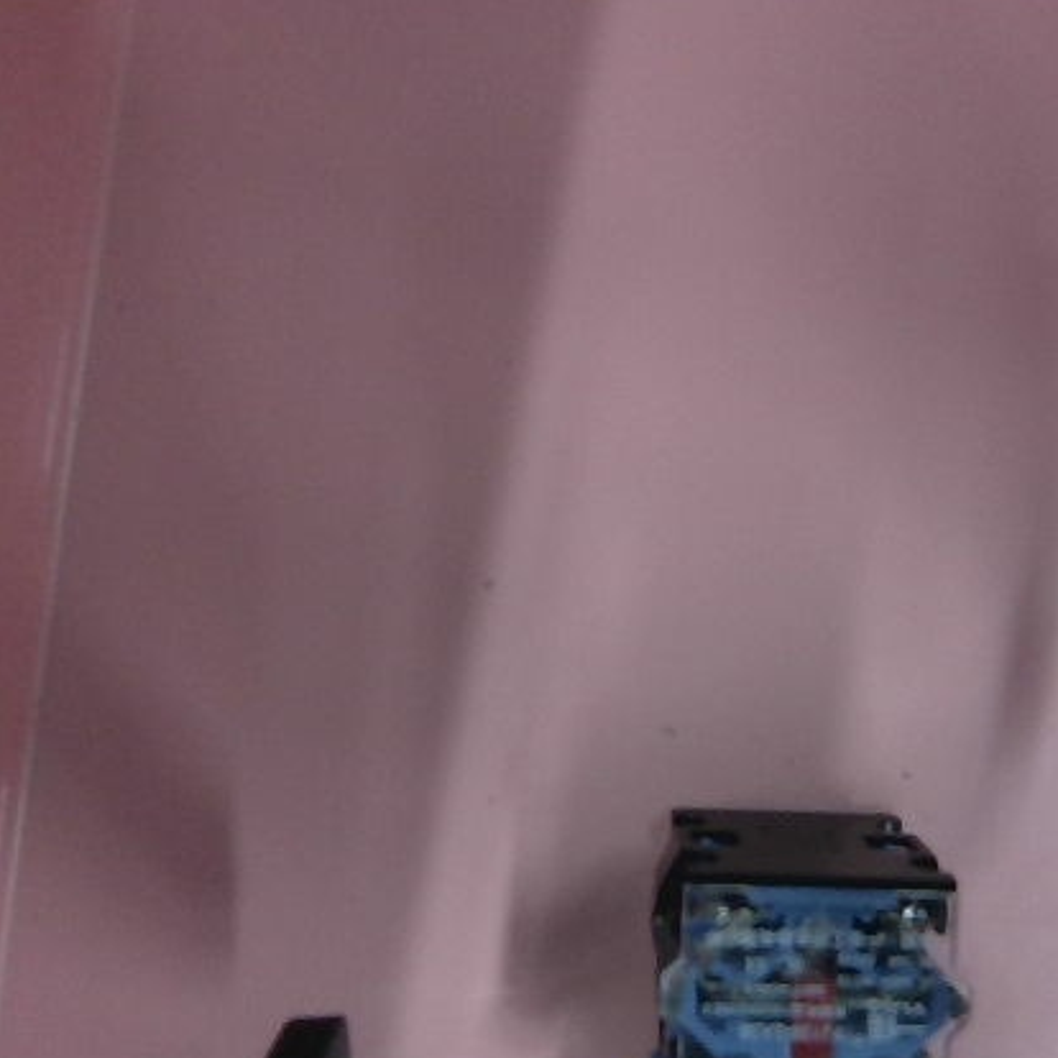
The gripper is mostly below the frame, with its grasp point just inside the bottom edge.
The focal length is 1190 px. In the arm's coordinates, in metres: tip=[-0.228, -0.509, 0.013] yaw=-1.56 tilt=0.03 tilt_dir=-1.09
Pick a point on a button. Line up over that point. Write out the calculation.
Button: pixel (813, 1018)
Where the gripper would land: (704, 1036)
Offset right in the picture ≈ 0.012 m
Offset up in the picture ≈ 0.011 m
Picture right, in the arm's axes = (cos(yaw), sin(yaw)) = (cos(-1.56), sin(-1.56)) = (0.011, -1.000)
Picture up, in the arm's axes = (-sin(yaw), cos(yaw)) = (1.000, 0.011)
Move = offset right × picture right + offset up × picture up = 0.012 × (0.011, -1.000) + 0.011 × (1.000, 0.011) = (0.011, -0.012) m
New position = tip + move = (-0.228, -0.509) + (0.011, -0.012) = (-0.217, -0.521) m
Distance to move = √(0.011² + (-0.012)²) = 0.016 m
Already lined up (within 0.02 m)? 0.016 < 0.02, so yes
